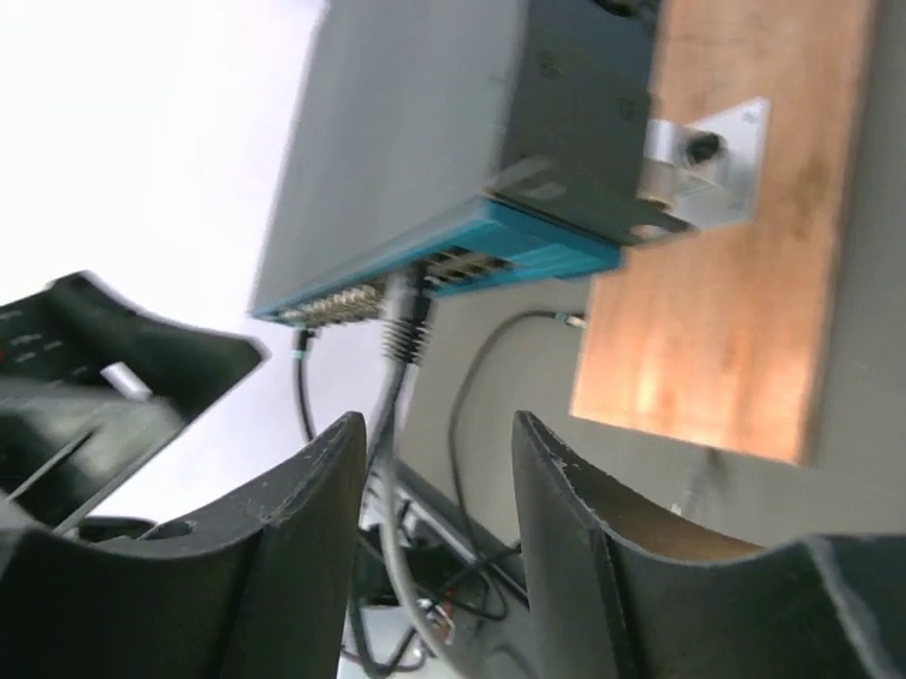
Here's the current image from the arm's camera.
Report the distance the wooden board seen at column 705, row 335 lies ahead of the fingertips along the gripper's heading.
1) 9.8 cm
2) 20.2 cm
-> 2) 20.2 cm
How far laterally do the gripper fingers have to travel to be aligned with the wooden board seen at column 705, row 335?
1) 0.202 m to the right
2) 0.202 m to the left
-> 1) 0.202 m to the right
